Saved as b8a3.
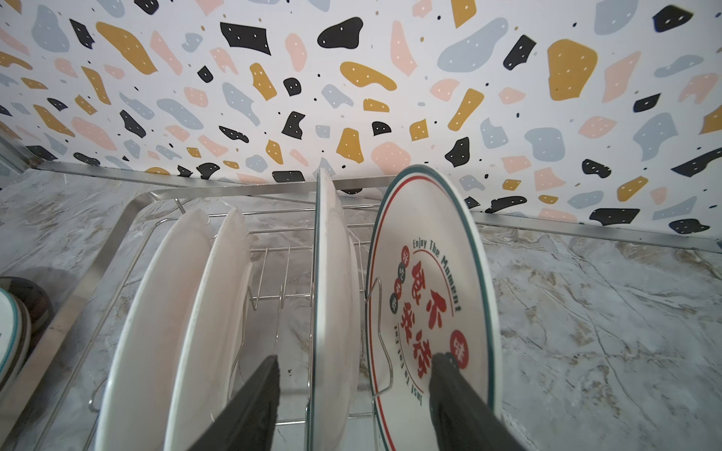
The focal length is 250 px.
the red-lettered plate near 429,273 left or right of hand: right
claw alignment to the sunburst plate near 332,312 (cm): 0.8 left, 1.4 up
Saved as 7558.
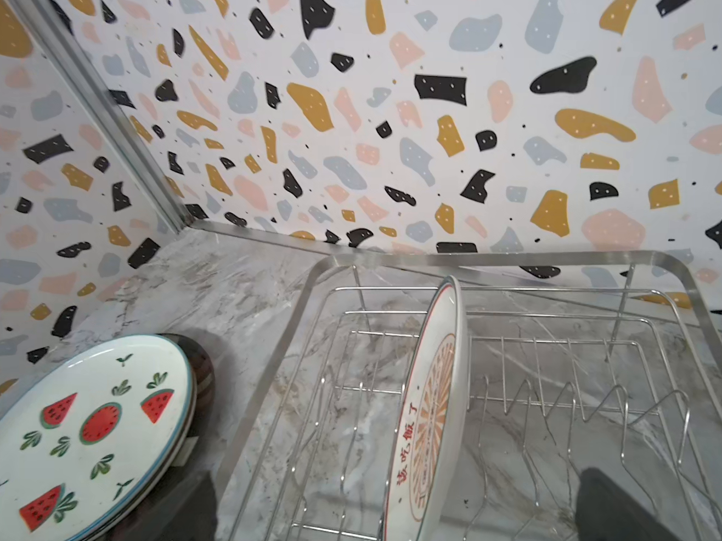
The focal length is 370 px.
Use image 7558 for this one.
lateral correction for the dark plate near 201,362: left
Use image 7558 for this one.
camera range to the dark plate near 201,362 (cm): 39.9
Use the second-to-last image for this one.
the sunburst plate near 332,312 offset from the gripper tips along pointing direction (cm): 1.2
